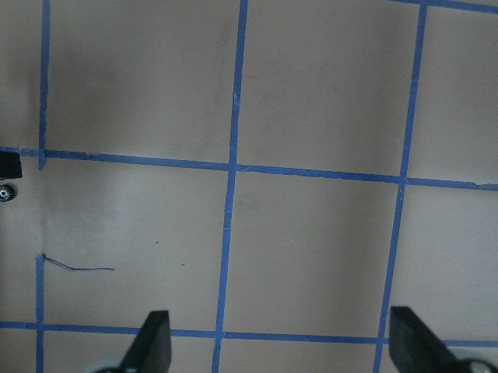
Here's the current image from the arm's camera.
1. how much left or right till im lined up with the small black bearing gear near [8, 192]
Left 12.8 inches.
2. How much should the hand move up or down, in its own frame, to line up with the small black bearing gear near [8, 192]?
Up 0.7 inches.
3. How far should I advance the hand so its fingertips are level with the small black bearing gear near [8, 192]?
About 12.0 inches.
